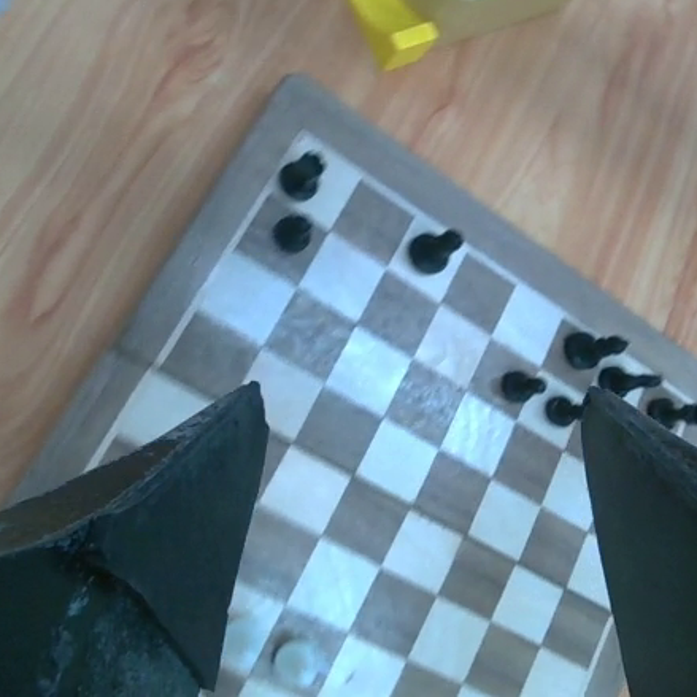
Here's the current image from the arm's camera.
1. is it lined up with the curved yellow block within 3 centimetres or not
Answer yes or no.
No
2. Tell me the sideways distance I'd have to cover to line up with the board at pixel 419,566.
0.3 centimetres left
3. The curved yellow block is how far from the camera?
33.0 centimetres
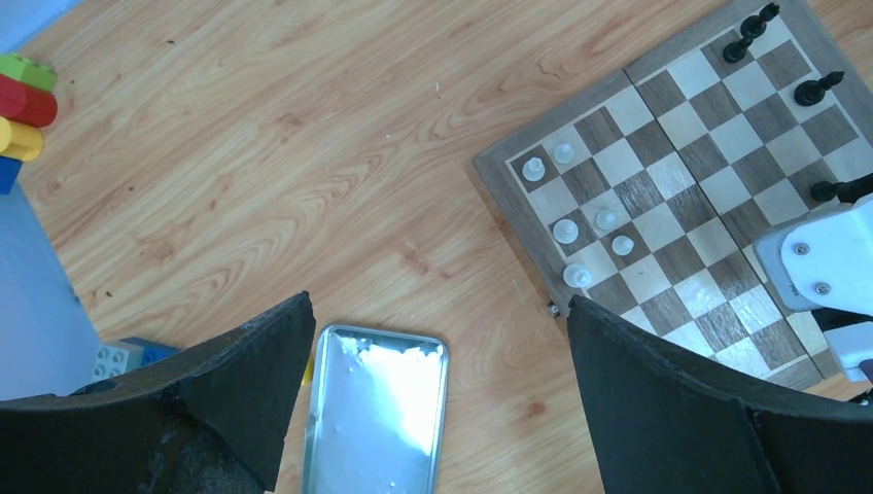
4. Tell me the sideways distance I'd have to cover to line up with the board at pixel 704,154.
20.8 centimetres right
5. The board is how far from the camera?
35.2 centimetres
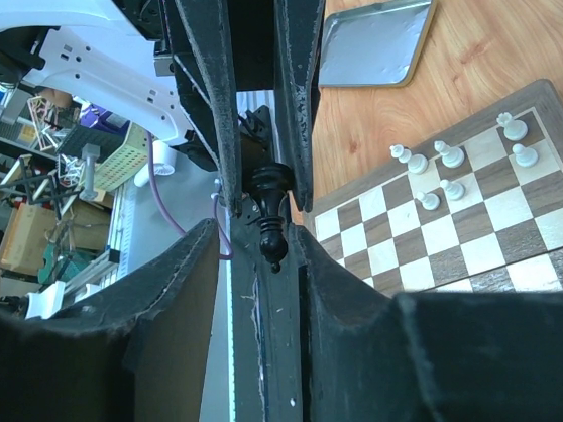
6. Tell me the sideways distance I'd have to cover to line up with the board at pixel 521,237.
20.1 centimetres right
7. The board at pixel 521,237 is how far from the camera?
33.4 centimetres
